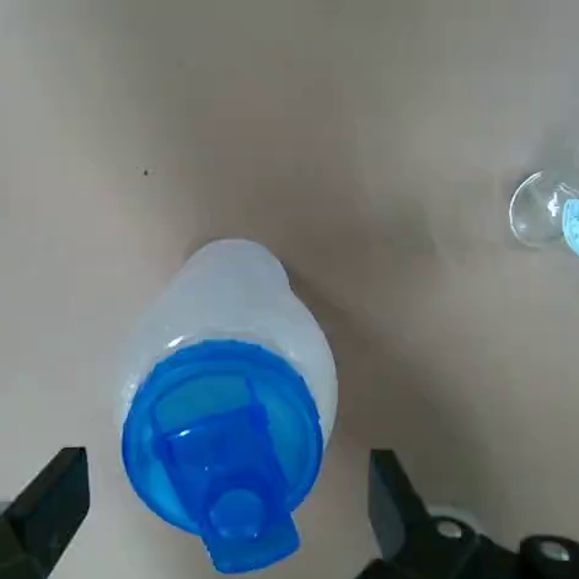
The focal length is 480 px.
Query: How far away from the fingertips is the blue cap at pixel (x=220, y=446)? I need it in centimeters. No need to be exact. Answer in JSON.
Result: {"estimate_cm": 2}
